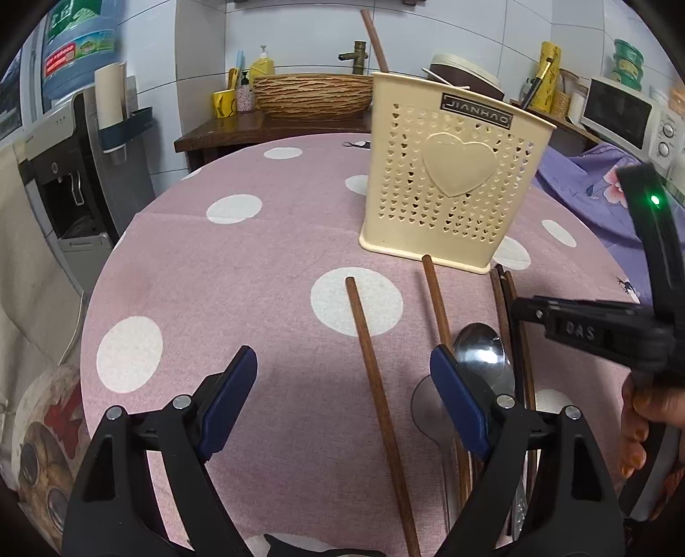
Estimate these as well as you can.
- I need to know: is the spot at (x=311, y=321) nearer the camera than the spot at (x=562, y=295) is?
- Yes.
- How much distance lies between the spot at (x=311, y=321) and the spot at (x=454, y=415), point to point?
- 12.2 cm.
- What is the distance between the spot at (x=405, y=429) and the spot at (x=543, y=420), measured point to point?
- 8.9 cm.
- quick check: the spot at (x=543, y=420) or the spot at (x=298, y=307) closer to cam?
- The spot at (x=543, y=420).
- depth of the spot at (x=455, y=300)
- 20.6 cm.
